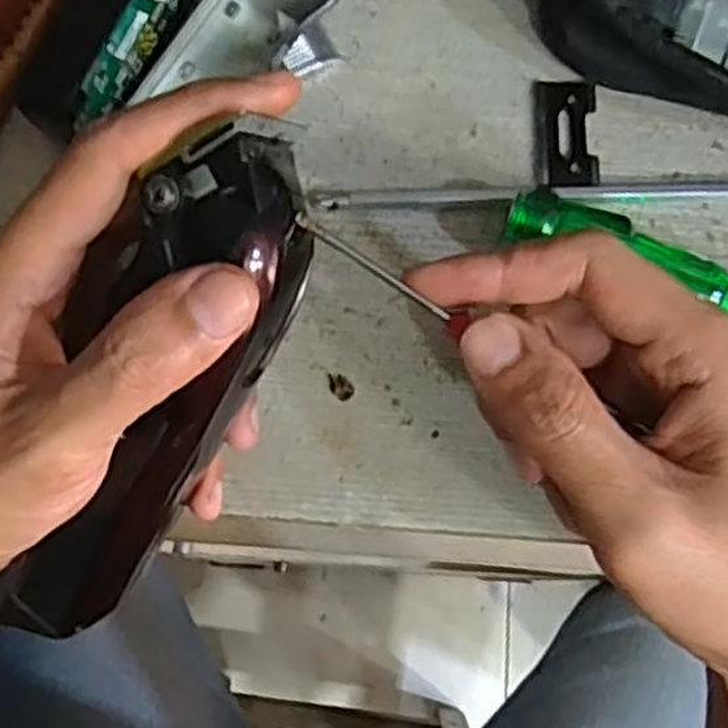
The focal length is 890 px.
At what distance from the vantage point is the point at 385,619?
115.8cm

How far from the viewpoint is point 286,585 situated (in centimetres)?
116.4

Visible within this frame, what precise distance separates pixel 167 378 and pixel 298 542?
36.2cm

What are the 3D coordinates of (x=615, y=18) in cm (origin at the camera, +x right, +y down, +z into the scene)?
(8.5, -11.6, 30.1)

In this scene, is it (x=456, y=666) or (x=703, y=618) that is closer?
(x=703, y=618)

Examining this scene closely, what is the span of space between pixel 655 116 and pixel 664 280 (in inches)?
4.85

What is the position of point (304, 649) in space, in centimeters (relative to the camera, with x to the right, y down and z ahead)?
(-7.6, 36.7, 114.4)

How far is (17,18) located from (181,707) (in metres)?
0.466

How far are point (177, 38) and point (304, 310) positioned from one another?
0.108 m

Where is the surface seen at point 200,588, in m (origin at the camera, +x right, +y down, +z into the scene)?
(-0.212, 0.292, 1.160)

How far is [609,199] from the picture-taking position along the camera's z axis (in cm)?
31.8

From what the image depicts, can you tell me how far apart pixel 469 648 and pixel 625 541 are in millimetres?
999

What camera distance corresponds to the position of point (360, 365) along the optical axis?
306mm

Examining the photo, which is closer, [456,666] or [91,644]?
[91,644]

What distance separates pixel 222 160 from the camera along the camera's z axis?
0.756 ft

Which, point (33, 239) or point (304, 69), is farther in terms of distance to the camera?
point (304, 69)

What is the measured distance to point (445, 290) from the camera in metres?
0.244

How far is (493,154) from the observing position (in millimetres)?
325

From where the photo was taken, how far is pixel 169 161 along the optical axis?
22.9 centimetres

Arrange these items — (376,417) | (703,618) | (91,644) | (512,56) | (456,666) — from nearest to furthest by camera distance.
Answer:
1. (703,618)
2. (376,417)
3. (512,56)
4. (91,644)
5. (456,666)

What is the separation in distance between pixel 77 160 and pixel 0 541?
101 mm

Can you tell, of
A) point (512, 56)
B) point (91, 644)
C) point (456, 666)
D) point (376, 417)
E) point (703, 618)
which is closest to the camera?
point (703, 618)

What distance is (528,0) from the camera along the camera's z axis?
33.8cm
